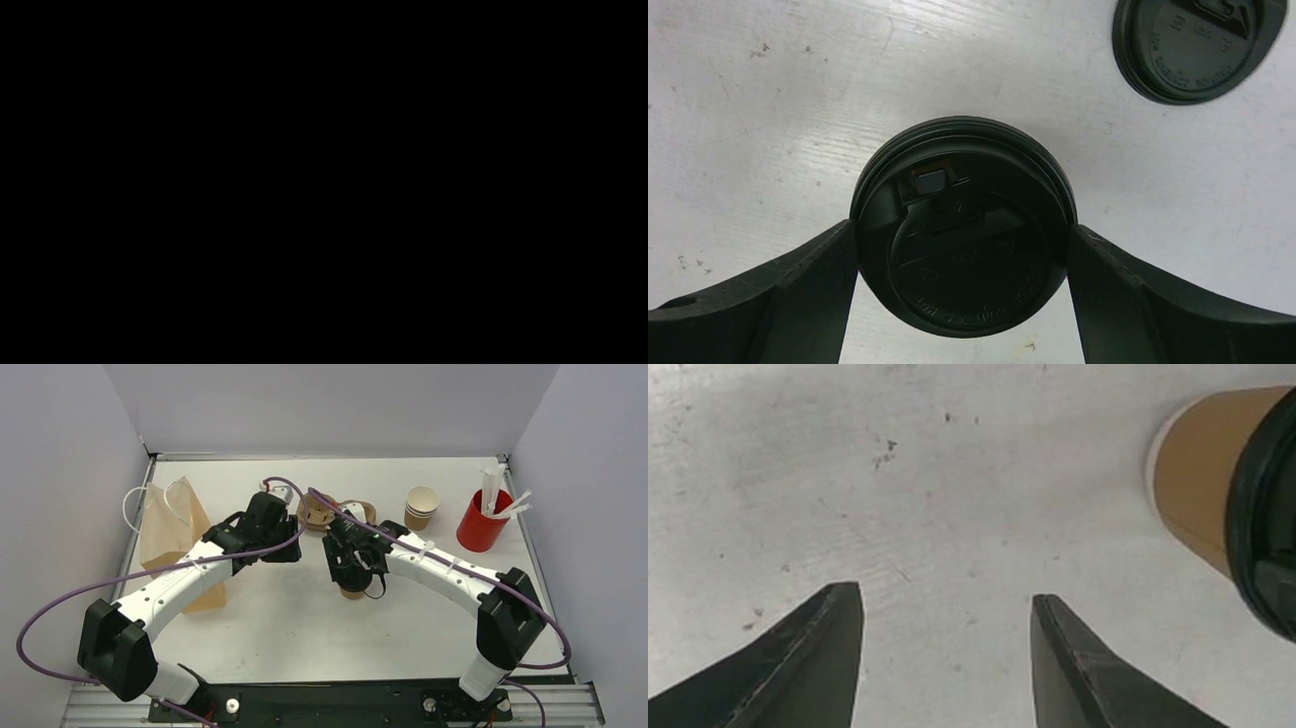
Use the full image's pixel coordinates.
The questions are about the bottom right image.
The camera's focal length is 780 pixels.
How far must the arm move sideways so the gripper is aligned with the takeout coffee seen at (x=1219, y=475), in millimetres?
Right: 82 millimetres
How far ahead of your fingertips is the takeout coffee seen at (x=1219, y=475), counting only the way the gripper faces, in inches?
Approx. 3.2 inches
